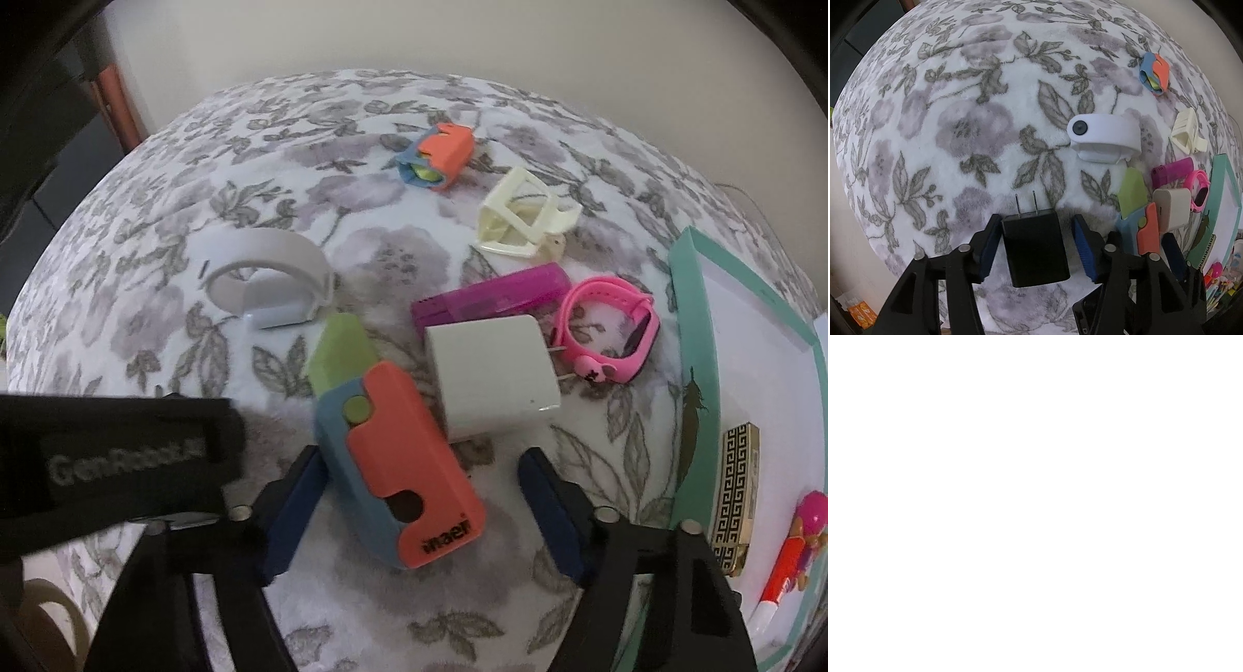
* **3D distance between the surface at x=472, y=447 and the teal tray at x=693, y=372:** 124 millimetres
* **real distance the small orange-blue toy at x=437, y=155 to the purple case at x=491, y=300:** 112 millimetres
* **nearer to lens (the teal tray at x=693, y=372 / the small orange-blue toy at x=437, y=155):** The teal tray
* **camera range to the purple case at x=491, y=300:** 139 millimetres
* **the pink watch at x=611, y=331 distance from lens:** 143 millimetres
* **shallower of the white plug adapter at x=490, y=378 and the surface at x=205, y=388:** The white plug adapter at x=490, y=378
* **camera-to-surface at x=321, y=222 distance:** 173 millimetres
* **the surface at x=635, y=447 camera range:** 119 millimetres
